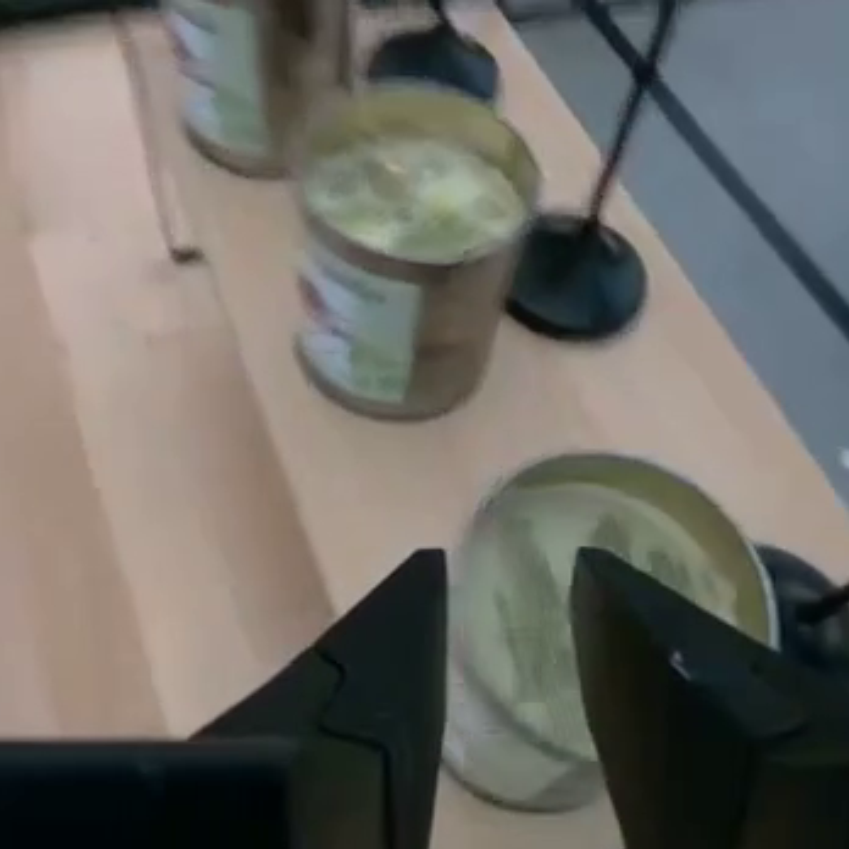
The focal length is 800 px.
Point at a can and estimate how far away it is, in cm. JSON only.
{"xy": [394, 340], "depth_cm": 25.5}
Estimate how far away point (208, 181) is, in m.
0.349
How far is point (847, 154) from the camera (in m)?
2.008
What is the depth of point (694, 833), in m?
0.068
